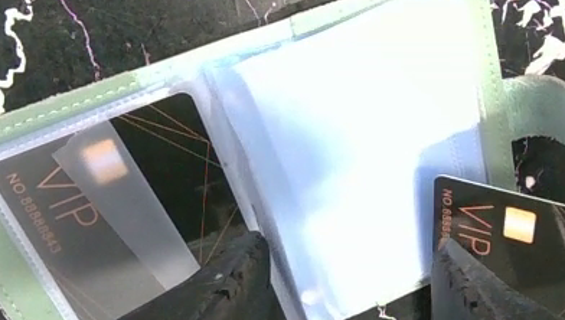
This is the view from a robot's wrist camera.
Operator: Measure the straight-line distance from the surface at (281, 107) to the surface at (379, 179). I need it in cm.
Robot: about 3.9 centimetres
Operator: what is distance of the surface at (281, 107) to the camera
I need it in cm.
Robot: about 17.8 centimetres
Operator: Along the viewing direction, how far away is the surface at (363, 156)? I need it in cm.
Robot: about 18.8 centimetres
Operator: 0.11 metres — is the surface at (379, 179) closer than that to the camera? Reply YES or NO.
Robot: NO
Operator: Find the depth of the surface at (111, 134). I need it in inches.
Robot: about 6.9 inches
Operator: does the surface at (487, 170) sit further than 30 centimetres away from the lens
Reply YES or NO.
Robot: NO
